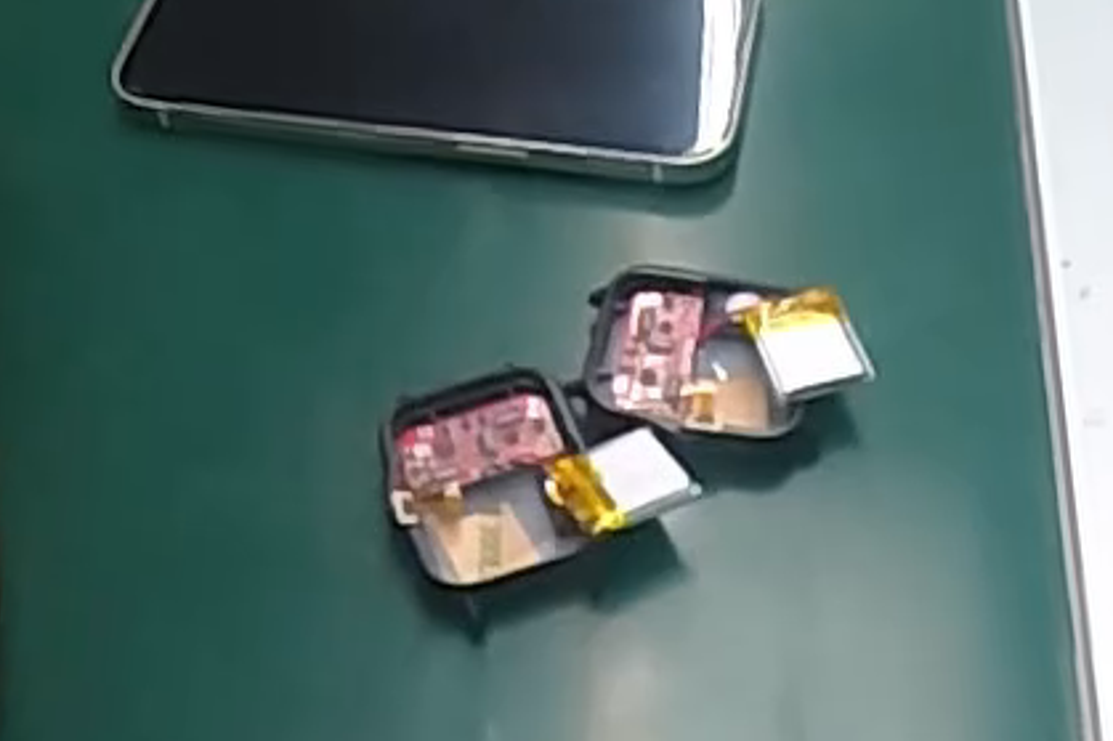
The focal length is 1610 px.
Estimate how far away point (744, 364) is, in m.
0.305
